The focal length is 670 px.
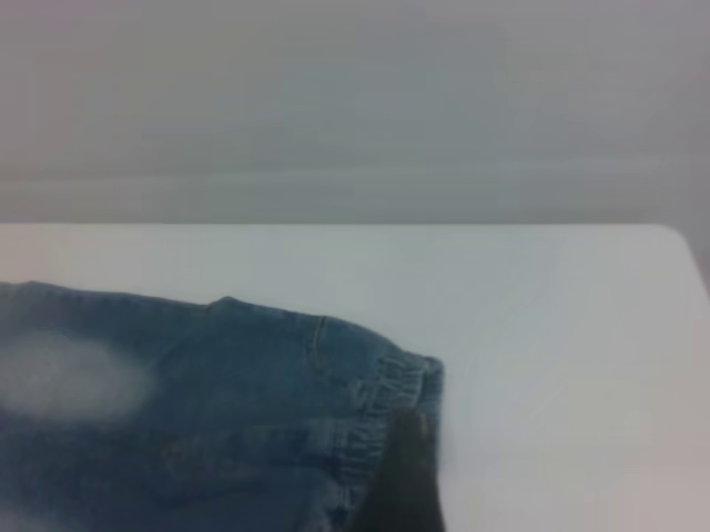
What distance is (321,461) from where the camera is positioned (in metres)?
0.53

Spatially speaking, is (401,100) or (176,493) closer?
(176,493)

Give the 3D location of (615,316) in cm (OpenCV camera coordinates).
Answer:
(25.3, 4.1, 64.8)

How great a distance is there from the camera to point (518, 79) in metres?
0.70

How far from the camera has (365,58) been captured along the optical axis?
702 mm

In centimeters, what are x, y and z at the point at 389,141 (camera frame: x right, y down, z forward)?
(4.6, -15.3, 77.5)

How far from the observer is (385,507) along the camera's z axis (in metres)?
0.09

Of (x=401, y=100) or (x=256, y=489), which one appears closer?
(x=256, y=489)

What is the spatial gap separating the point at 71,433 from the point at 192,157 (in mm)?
366

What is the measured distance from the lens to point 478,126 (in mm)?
753

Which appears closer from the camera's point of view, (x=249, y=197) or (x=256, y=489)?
(x=256, y=489)

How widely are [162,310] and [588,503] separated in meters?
0.42

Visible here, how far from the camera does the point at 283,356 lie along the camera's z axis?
619 millimetres

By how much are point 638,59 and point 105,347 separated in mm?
590

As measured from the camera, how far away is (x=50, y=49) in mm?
715

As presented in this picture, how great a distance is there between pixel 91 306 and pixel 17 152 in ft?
0.86

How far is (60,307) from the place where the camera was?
0.68 m

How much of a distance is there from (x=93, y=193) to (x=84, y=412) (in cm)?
36.3

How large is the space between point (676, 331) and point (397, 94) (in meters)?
0.36

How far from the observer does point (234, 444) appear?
54.4 centimetres

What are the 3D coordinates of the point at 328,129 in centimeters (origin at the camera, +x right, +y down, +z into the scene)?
(-2.4, -16.5, 77.0)
